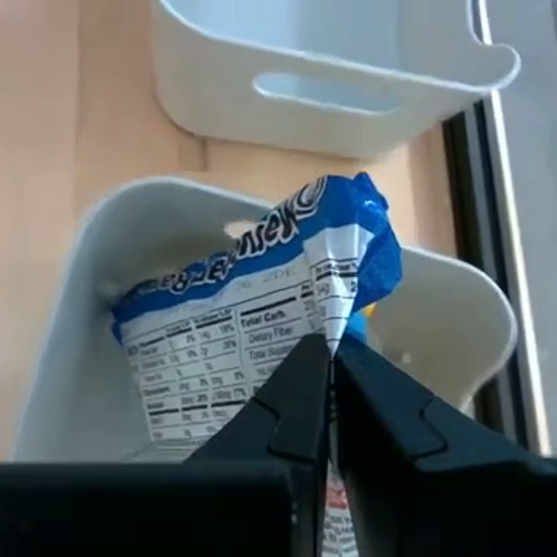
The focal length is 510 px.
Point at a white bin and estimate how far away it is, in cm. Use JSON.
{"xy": [325, 76], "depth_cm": 17.1}
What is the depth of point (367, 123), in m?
0.207
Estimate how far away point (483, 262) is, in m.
0.250
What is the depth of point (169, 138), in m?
0.228
